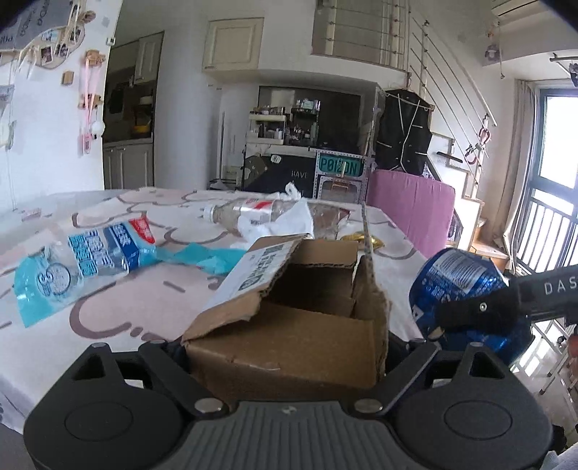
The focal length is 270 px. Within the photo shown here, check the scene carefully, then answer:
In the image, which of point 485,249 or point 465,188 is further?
point 485,249

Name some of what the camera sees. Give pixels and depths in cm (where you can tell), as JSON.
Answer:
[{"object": "blue plastic wrapper", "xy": [90, 260], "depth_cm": 24.8}, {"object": "can", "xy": [459, 274]}, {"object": "table", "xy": [108, 314], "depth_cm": 22.4}, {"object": "pink seat", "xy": [412, 209], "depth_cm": 188.9}, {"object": "gold wrapper", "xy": [357, 238]}, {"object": "white bag", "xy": [285, 220], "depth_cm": 38.3}]

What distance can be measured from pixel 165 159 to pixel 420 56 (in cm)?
236.7

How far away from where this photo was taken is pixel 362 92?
2001 millimetres

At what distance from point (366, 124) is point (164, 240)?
2132mm

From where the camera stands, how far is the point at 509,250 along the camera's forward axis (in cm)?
214.1

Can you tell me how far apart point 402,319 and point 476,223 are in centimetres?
245.7

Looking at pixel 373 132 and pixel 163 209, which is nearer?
pixel 163 209

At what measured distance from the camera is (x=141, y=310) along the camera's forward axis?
23.8cm

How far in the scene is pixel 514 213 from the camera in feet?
6.766

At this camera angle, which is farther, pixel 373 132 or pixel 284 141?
pixel 284 141

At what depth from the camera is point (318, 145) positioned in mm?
2117

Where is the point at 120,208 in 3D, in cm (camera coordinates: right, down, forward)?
(-40.0, -13.1, 54.2)

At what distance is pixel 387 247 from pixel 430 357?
38.5cm

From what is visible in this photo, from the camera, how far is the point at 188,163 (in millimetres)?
2101

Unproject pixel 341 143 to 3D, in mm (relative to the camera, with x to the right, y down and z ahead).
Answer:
(486, -1109, 2298)

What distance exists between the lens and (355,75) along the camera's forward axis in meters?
1.642

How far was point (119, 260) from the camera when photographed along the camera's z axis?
277mm
